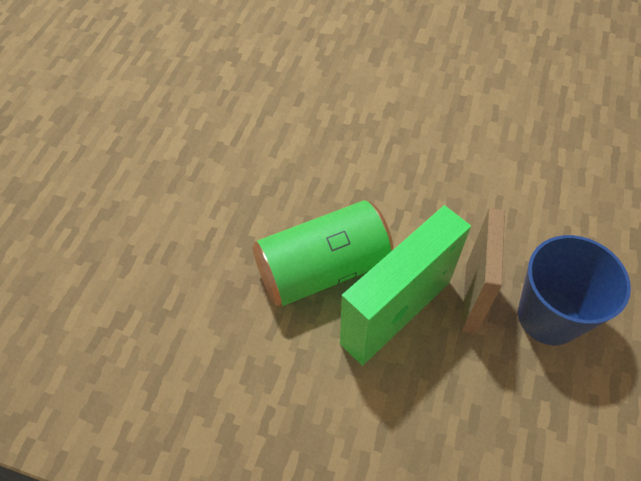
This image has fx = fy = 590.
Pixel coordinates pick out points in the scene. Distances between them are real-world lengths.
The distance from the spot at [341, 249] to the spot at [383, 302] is 9.1 centimetres.
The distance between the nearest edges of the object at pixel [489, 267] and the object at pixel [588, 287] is 2.6 centimetres.
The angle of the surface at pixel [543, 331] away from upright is 9°.
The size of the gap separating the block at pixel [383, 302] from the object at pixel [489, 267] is 1.4 centimetres.
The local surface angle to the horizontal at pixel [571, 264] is 81°.
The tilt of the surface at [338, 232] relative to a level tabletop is 6°.
